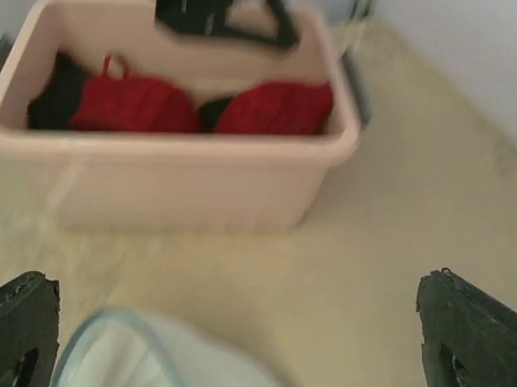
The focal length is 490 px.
> Give the horizontal offset in the image from the fingertips to the pink bin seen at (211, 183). Report lengths in cm.
left 2.3
> camera to the pink bin distance pls
Report lengths in cm. Number only.
39.5
